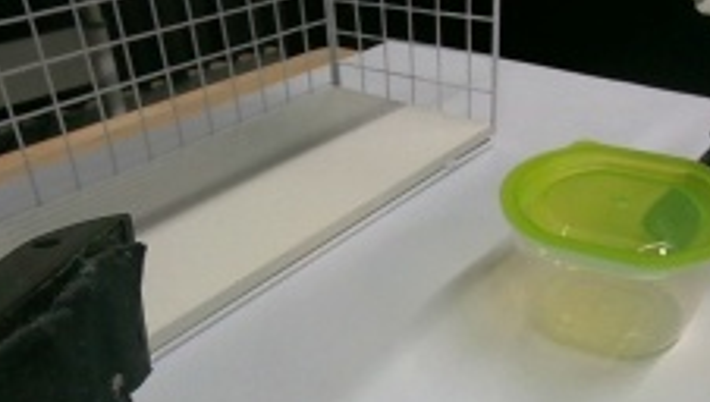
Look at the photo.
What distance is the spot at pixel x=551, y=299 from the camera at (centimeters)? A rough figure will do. 29
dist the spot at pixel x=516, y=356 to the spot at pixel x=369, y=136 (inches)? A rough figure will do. 9
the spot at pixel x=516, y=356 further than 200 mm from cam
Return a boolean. True
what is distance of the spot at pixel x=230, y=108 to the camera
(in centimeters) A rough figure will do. 57
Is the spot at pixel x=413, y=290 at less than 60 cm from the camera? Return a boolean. True
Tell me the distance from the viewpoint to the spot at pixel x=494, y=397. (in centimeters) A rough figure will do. 27
